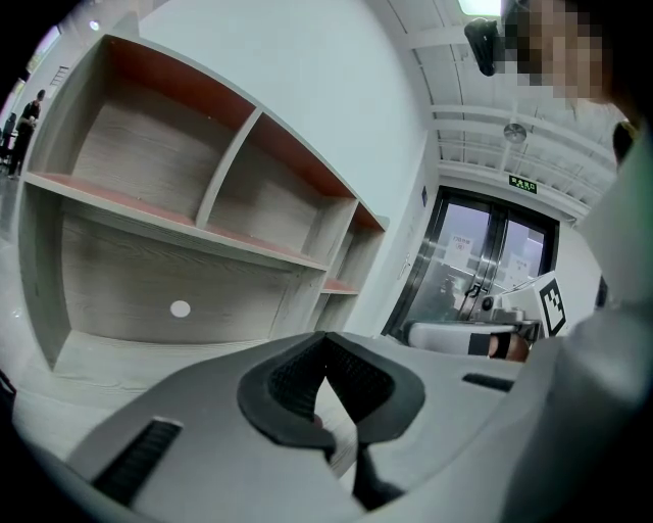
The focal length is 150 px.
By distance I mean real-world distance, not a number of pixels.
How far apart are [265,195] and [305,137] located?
204mm

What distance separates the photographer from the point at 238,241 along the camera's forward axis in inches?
8.98

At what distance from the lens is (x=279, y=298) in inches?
19.55

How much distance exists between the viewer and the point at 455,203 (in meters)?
1.731

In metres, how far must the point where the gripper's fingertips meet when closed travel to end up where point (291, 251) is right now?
0.333

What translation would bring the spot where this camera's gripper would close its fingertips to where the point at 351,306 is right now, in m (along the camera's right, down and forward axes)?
(0.108, 0.150, 0.513)

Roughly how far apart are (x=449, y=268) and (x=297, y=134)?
7.484 feet

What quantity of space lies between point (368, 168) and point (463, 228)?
200.4 centimetres

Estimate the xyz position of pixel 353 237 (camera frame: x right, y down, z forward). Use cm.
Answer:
(13.4, -9.6, 68.3)

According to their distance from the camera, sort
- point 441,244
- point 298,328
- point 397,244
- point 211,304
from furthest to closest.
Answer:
point 441,244 > point 397,244 > point 298,328 > point 211,304

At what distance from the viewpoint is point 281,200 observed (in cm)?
39.2

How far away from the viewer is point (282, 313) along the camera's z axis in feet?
1.618

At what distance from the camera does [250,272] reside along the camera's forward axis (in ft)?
1.303

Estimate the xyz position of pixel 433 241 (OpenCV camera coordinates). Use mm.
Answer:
(1524, -239, 1875)

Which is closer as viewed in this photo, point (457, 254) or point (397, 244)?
point (397, 244)

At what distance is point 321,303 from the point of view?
2.217 ft

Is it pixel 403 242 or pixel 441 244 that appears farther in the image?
pixel 441 244

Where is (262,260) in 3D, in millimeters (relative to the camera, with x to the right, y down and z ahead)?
(-165, 6, 398)

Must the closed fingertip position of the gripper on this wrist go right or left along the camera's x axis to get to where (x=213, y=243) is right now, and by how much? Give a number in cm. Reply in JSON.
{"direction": "left", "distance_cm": 25.1}

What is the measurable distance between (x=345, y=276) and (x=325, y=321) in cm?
22.8

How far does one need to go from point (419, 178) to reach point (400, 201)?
558mm

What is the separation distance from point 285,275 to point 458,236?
231.3cm

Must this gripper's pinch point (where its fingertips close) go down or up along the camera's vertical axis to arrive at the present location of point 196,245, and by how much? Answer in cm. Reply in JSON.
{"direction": "up", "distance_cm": 8.1}

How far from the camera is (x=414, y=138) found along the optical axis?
2.747ft

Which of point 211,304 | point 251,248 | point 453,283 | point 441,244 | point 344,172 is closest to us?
point 251,248

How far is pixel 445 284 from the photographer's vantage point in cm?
169.9

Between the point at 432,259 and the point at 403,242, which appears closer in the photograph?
the point at 403,242
